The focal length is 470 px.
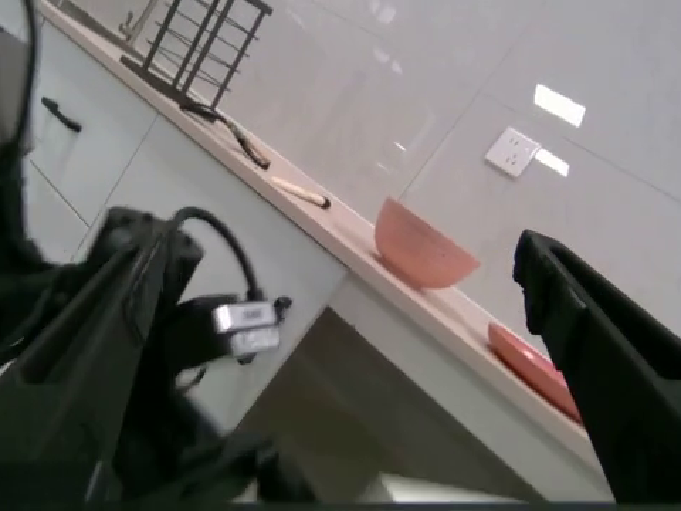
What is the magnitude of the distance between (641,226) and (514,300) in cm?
27.5

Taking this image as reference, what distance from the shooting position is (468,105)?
42.36 inches

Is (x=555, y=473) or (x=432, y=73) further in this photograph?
(x=432, y=73)

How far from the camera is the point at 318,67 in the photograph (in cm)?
125.7

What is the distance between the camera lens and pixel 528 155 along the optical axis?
1013 millimetres

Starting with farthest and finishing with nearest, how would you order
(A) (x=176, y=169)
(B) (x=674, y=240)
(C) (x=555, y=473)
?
1. (B) (x=674, y=240)
2. (A) (x=176, y=169)
3. (C) (x=555, y=473)

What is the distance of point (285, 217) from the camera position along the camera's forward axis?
572mm

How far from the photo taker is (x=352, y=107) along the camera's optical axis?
120.7cm

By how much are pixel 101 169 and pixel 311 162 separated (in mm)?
619

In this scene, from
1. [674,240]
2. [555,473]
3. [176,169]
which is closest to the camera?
[555,473]

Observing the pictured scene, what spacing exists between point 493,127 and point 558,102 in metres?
0.134

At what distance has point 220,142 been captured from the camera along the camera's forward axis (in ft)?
2.072

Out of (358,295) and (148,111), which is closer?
(358,295)

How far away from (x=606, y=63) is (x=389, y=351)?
2.701ft

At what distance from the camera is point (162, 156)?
674 millimetres

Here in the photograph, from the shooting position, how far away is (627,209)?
0.941 meters

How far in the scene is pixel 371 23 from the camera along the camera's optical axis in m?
1.193

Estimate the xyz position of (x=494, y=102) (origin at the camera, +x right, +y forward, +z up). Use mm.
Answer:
(339, 1054, 340)

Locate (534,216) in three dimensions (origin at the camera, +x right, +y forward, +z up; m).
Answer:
(0.405, 1.008, 0.082)

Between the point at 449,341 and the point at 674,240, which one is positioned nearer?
the point at 449,341

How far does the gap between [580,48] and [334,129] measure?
0.577 meters

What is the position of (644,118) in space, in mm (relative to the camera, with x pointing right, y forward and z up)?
(588, 934, 266)

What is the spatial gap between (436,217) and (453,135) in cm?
19.3
